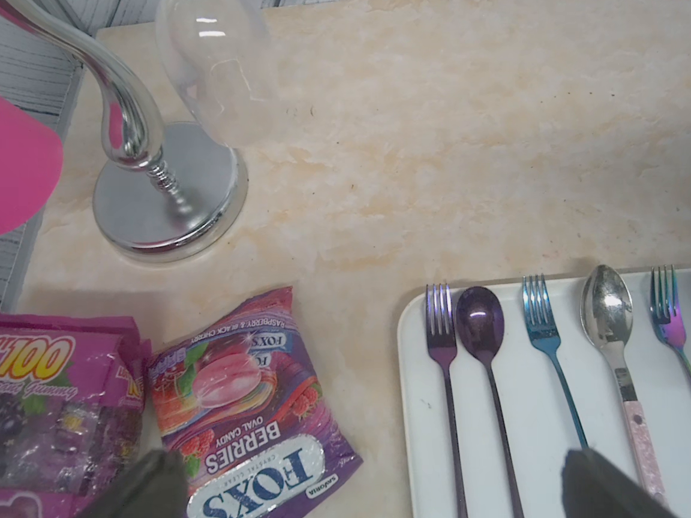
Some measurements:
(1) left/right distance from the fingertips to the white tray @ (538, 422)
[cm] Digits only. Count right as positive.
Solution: 13
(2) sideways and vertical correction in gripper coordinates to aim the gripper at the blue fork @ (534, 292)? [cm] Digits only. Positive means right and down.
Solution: 15, 10
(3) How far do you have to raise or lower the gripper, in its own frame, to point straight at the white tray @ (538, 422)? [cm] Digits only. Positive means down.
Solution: 16
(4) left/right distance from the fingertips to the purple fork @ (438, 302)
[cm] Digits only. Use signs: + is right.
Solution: 7
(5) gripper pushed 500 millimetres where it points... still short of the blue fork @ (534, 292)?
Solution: No.
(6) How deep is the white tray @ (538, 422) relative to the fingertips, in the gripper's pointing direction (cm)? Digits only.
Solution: 14
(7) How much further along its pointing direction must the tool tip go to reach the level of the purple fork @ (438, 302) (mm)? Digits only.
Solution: 205
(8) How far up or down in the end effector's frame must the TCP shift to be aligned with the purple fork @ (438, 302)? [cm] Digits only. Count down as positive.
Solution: 11
